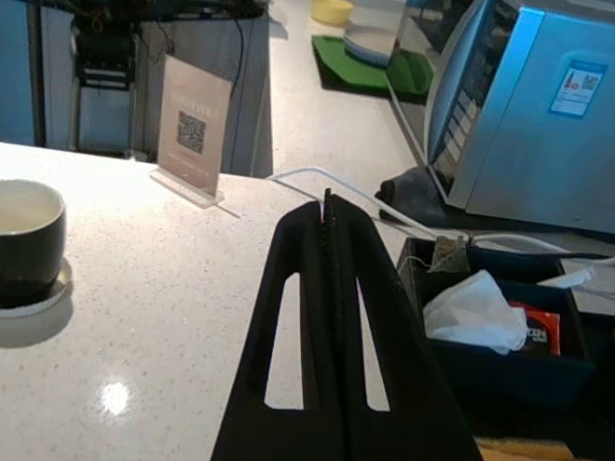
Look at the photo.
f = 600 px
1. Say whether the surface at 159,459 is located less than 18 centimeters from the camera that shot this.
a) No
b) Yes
a
